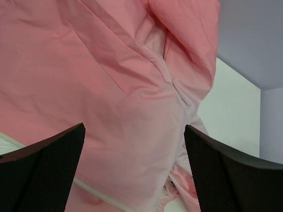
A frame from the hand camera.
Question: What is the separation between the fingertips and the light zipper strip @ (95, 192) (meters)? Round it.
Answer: 0.21

